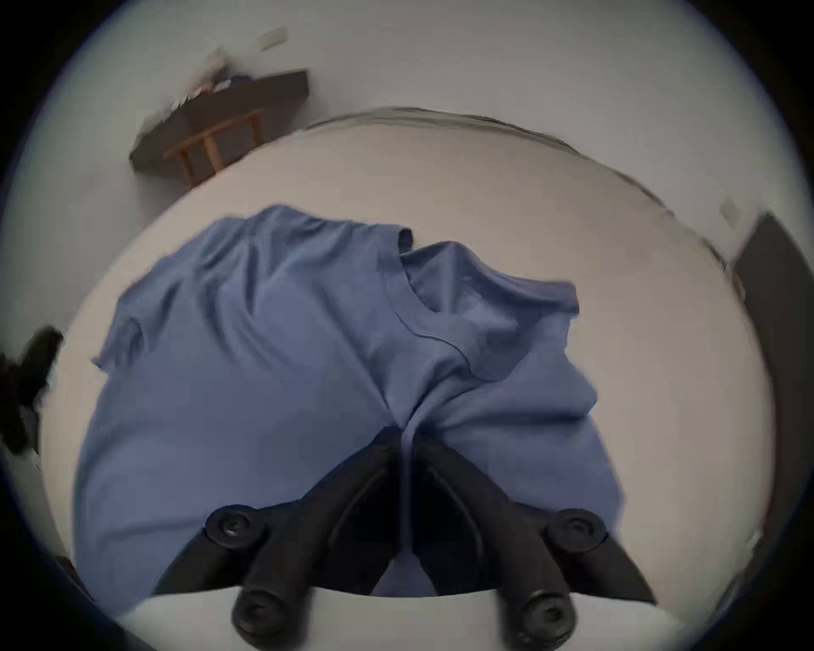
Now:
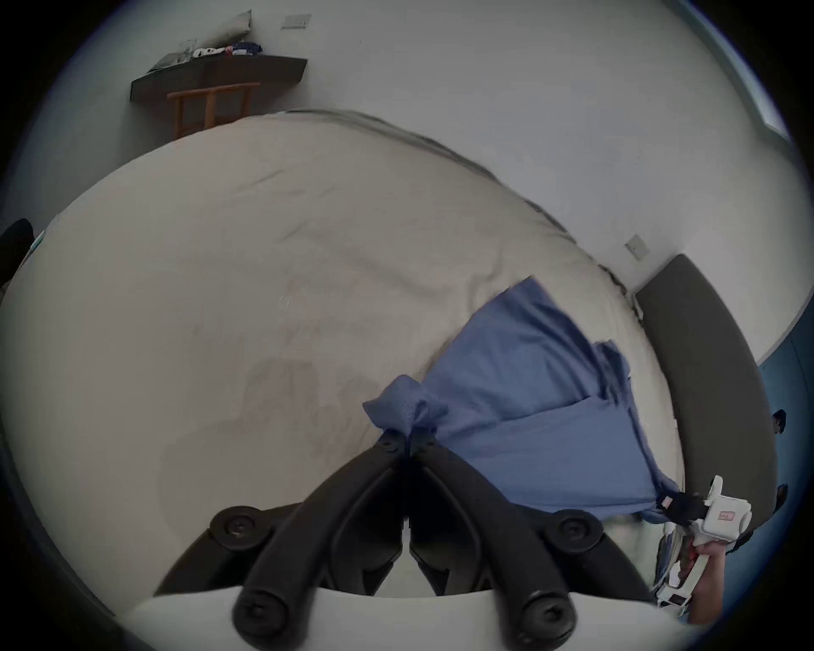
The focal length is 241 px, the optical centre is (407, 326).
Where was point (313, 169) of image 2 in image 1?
[370, 205]
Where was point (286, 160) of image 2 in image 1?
[323, 199]
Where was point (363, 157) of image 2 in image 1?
[434, 163]
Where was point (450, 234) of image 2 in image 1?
[611, 284]
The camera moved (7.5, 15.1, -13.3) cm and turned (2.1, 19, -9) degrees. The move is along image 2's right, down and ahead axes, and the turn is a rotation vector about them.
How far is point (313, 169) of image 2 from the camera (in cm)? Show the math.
Same point in image 1: (370, 205)
Lens distortion: too large to triangulate
Estimated depth ~ 36.0 cm
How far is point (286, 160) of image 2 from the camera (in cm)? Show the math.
Same point in image 1: (323, 199)
Lens distortion: too large to triangulate
Estimated depth ~ 35.0 cm
